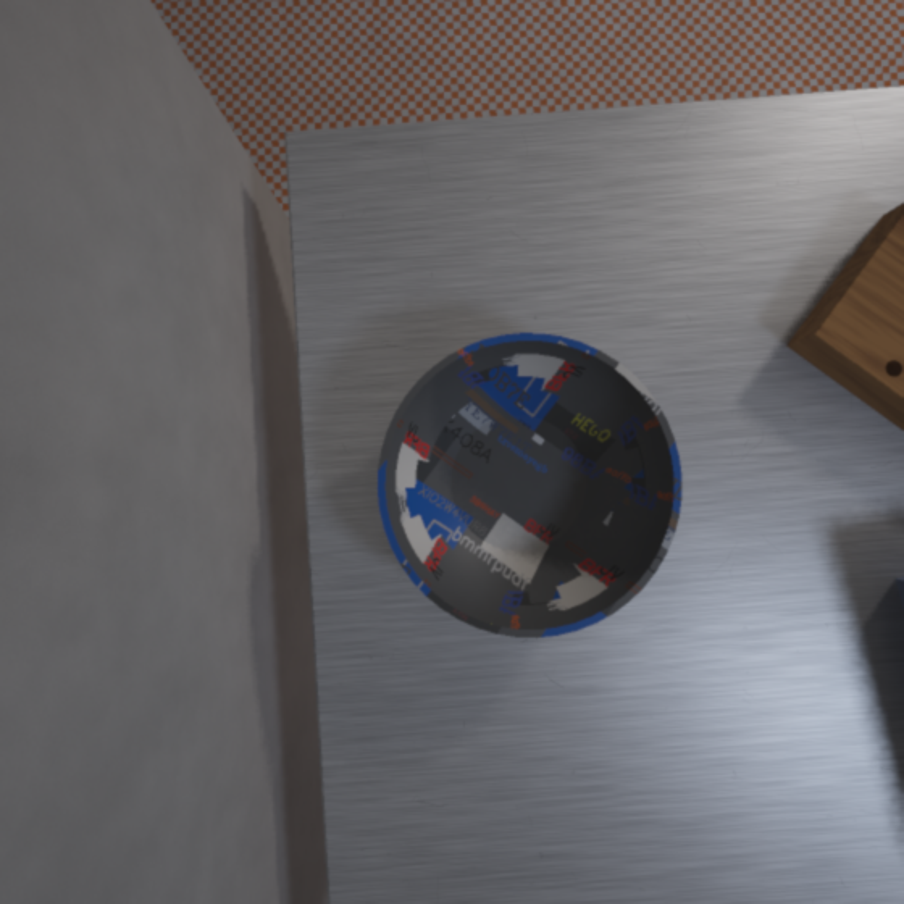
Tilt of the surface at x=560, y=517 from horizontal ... 0 deg
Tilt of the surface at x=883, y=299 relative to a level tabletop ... 0 deg
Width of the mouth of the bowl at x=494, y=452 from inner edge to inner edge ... 15.9 centimetres
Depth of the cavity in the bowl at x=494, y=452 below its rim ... 4.9 centimetres
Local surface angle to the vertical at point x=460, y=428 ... 48 deg
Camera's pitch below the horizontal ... 87 deg
